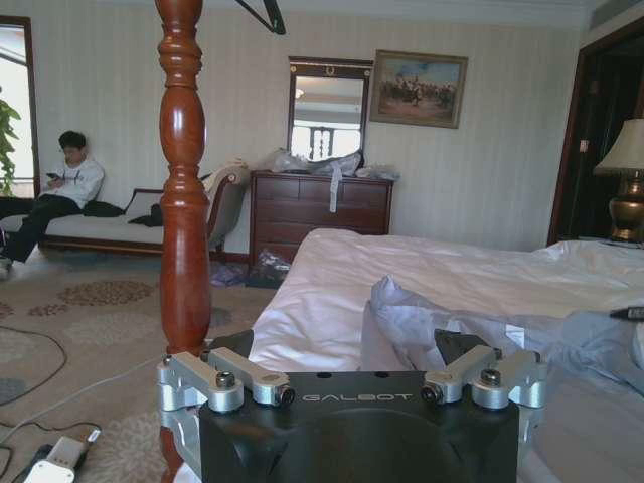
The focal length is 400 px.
- Which is closest to the camera between point (446, 268) and point (110, 171)?
- point (446, 268)
- depth from camera for point (460, 213)
Answer in feet.
- 12.4 feet
- Tell me the distance between point (275, 219) and point (597, 45). Answer in feet.
- 9.8 feet
- Give me the depth of point (597, 45). Answer in feet.
- 10.5 feet
- Point (275, 219) is how far from the camera? Answer in feet.
- 10.9 feet
- how far away is point (110, 171) from point (460, 213)
Answer in feet.
- 11.1 feet
